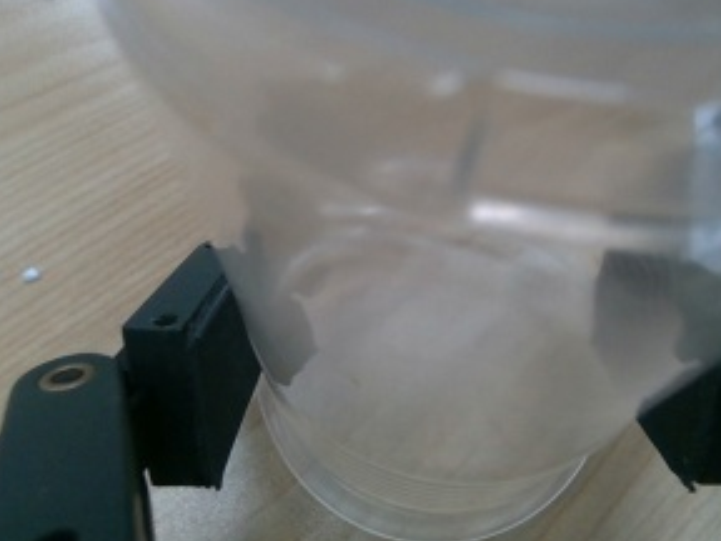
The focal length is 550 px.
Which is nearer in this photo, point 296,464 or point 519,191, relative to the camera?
point 296,464

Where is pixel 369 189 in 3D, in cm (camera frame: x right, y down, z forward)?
(0.2, -1.7, 11.6)

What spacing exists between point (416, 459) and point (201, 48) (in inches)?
4.51

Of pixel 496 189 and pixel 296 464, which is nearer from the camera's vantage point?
pixel 296 464

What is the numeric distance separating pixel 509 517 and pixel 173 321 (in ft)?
0.196

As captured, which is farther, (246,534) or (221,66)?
(221,66)

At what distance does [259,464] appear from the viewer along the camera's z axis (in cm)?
9.7

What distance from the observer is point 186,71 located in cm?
14.0

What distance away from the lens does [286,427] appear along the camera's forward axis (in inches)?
3.59

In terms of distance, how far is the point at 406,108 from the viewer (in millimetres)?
129

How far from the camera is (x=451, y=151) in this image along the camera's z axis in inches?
4.78

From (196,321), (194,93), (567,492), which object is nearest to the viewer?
(196,321)

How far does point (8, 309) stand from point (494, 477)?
11.0 centimetres

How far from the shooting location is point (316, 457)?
0.089m

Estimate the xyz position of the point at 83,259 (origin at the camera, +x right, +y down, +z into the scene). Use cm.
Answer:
(-6.4, -0.3, 13.0)

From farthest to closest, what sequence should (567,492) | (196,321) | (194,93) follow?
(194,93) > (567,492) > (196,321)

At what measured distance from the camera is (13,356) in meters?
0.120

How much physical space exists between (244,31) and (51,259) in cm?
7.4

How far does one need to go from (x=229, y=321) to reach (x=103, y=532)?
0.117 feet

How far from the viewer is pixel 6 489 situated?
53 millimetres

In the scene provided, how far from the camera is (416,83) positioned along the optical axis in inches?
5.21

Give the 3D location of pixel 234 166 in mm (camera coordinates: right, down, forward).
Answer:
(-27, -23, 121)

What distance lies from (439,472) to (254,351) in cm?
3.6
